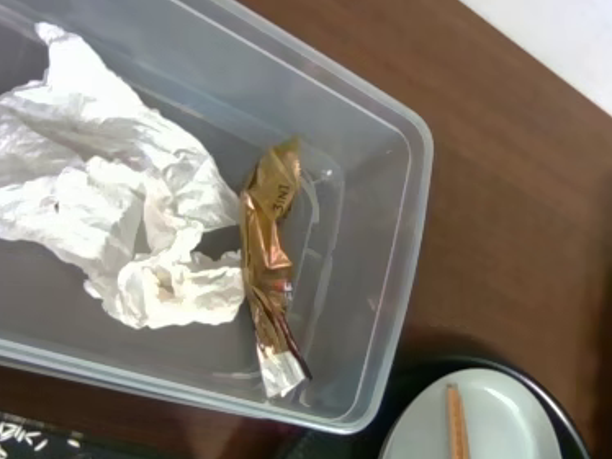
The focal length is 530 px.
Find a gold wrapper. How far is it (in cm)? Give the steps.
Position in the image: (274, 183)
Opposite edges: (268, 152), (279, 393)
Size in the image = √((279 - 268)² + (393 - 152)²) = 241 px
True size ≈ 15.0 cm
Distance from the camera = focal length · true size / size in the image = 530 · 15.0 / 241 = 33.0 cm
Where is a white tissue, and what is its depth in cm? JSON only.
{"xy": [81, 169], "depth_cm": 26.2}
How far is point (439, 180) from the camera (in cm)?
45.4
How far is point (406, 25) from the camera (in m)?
0.457
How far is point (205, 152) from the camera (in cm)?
33.3
